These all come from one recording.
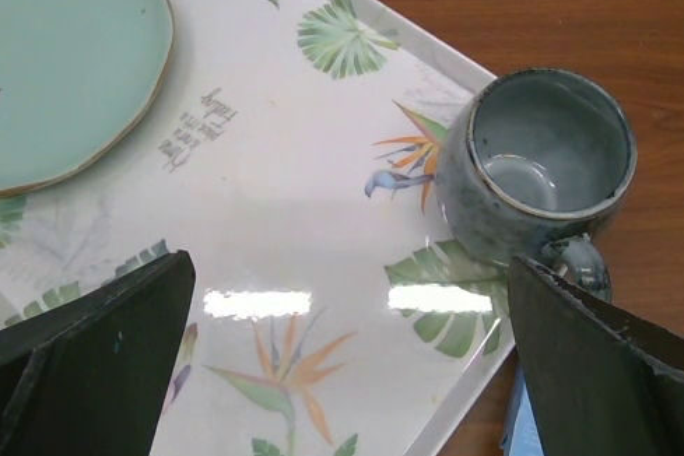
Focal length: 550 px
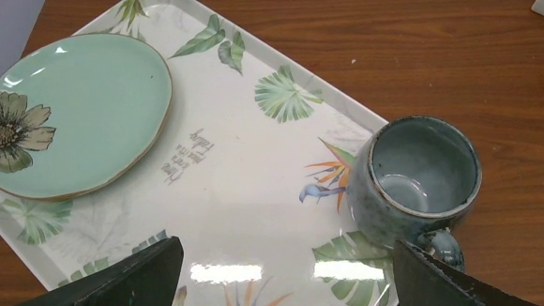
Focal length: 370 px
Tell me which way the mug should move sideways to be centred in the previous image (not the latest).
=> left
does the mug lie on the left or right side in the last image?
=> right
